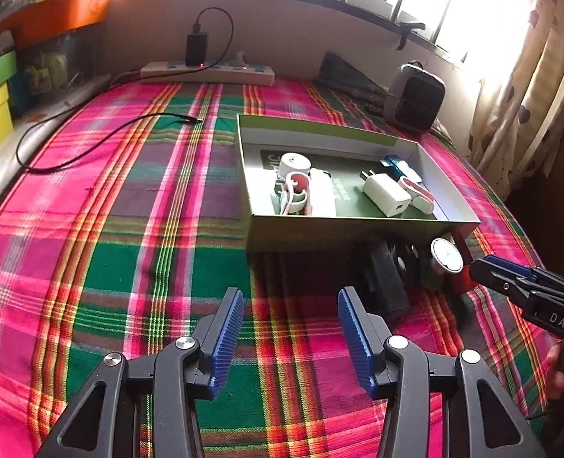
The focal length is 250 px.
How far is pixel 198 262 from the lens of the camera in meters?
0.159

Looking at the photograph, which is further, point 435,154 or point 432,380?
point 435,154

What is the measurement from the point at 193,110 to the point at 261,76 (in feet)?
0.596

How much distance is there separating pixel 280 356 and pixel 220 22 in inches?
23.08

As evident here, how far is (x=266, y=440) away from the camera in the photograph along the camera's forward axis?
0.315 ft

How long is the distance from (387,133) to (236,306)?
16.27 inches

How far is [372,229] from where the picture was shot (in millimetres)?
173

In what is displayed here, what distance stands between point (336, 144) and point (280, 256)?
0.173m

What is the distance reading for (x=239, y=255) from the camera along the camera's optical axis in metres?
0.169

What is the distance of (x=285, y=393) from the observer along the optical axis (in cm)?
11.6

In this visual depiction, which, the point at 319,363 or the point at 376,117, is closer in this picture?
the point at 319,363

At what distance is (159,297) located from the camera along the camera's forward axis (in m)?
0.137

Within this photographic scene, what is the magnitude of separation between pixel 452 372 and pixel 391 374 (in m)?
0.022

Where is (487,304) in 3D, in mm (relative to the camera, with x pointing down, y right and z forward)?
(75, 204, 184)

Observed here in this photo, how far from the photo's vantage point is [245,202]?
167 mm

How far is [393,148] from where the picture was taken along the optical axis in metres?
0.300

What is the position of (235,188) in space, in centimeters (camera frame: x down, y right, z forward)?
(-3.4, -4.0, 21.2)

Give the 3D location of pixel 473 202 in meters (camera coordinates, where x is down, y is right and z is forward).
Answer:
(-0.041, 0.298, 0.315)

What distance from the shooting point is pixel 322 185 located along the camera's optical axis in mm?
220

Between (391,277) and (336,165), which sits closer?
(391,277)

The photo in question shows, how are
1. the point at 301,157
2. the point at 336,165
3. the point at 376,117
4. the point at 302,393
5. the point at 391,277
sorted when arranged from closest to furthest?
the point at 302,393
the point at 391,277
the point at 301,157
the point at 336,165
the point at 376,117

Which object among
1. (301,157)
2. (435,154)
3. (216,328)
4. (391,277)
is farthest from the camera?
(435,154)

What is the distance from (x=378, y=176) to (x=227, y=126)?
7.16 inches
